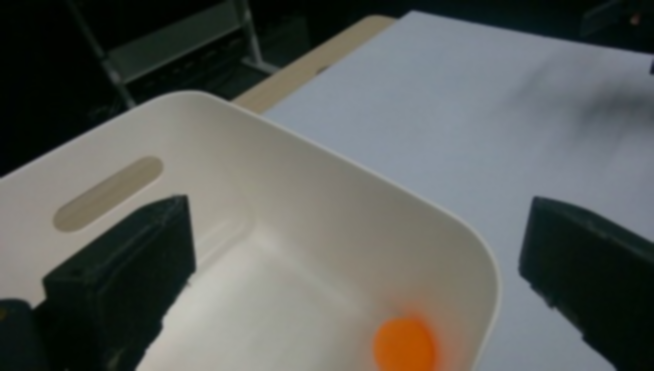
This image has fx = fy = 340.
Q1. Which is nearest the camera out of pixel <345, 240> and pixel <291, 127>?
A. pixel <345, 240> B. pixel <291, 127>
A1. A.

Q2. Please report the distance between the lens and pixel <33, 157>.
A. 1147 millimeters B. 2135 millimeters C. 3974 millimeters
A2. A.

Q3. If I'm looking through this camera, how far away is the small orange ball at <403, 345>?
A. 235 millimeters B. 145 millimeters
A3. A.

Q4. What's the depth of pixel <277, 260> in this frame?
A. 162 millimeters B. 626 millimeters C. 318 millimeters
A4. C.

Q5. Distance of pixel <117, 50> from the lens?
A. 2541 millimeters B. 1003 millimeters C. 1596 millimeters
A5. C.

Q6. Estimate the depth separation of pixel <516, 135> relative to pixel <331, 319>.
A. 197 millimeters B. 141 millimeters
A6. B.

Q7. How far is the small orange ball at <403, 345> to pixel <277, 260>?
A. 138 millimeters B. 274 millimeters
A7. A.

